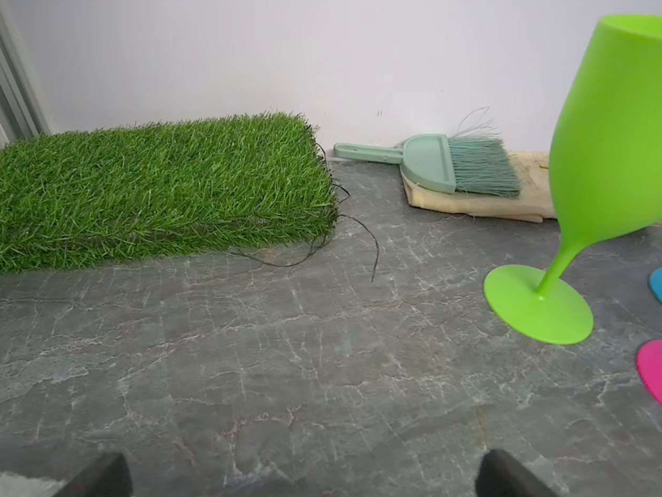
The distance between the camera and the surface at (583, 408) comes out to 22.5 centimeters.
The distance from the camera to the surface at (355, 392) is 21.5 centimeters.
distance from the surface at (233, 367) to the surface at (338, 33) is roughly 35.0 centimeters
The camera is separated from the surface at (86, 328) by 22.8 centimeters.
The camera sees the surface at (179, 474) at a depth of 17.0 centimeters.
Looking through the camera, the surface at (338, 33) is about 40.5 centimeters away.
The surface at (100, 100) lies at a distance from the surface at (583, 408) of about 51.8 centimeters.
